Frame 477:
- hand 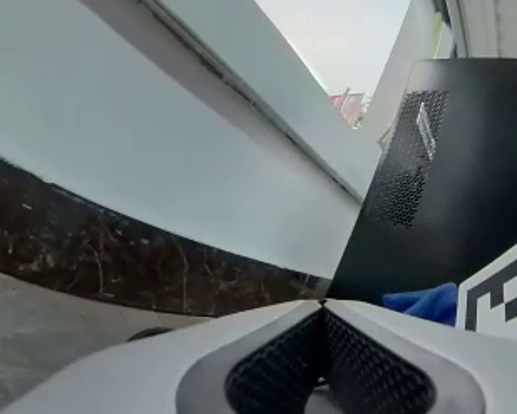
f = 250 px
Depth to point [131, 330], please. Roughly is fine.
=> about 12 inches
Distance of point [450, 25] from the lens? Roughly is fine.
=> about 54 inches
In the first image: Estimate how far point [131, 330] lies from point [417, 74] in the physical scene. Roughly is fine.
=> about 20 inches
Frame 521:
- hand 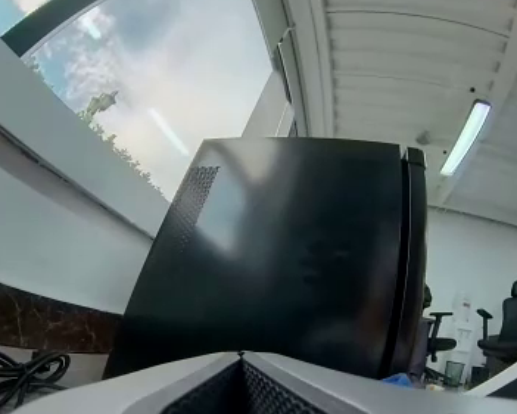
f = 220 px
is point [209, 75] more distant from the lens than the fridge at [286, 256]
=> yes
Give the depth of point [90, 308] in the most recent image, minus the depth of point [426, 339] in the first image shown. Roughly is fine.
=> 11 inches
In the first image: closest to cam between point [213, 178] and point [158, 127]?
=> point [158, 127]
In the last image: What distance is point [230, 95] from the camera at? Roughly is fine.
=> about 56 inches
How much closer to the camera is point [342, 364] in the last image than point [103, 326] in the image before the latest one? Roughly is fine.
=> 3 inches
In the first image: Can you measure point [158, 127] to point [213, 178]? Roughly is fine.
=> about 4 inches
